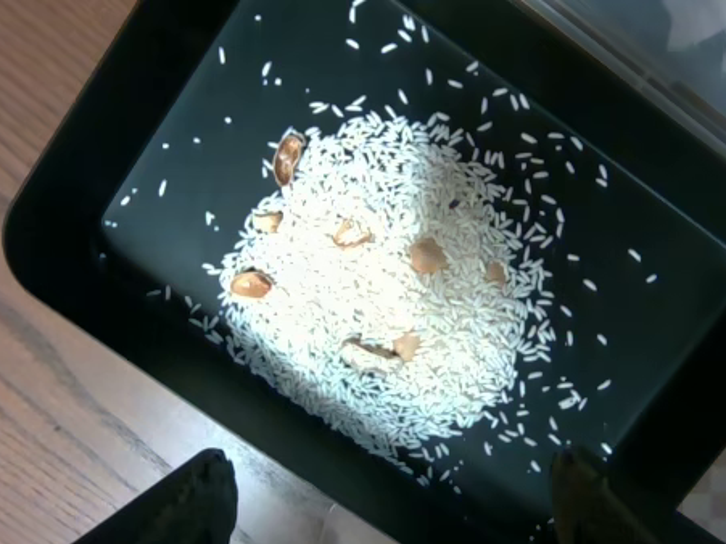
Input: Relative to where the hand is now, is the black tray @ [712, 329] left or right?
Output: Right
Input: How far forward is the black tray @ [712, 329], measured from the fingertips along where the gripper points? Use centimeters. A rough figure will do.
Output: 13 cm
